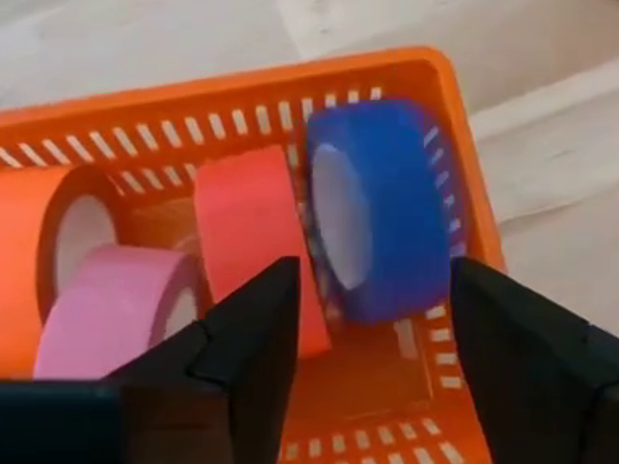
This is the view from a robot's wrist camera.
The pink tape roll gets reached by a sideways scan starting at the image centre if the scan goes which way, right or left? left
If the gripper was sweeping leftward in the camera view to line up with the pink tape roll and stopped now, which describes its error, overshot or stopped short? stopped short
